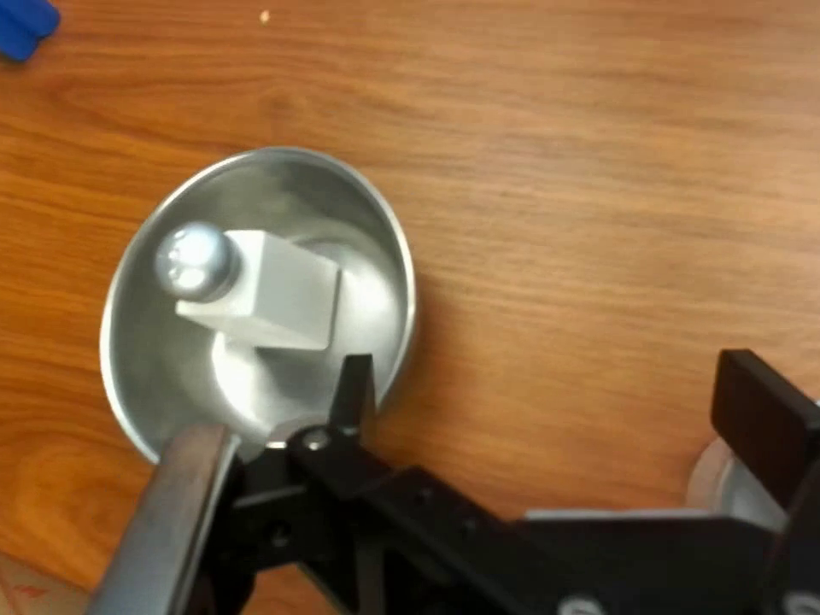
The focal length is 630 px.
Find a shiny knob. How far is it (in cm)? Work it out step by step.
Pixel: (197, 261)
Opposite edges: (167, 234), (225, 292)
Apparent span = √((225 − 167)² + (292 − 234)²) = 82 px
Real span ≈ 2.6 cm
Depth = focal length × real span ÷ apparent span = 630 × 2.6 ÷ 82 = 20.0 cm
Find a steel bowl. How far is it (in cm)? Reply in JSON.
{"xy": [185, 377], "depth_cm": 25.1}
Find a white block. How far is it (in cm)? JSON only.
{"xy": [273, 313], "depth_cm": 21.5}
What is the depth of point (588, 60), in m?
0.26
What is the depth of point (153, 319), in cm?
24.4
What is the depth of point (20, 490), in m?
0.29
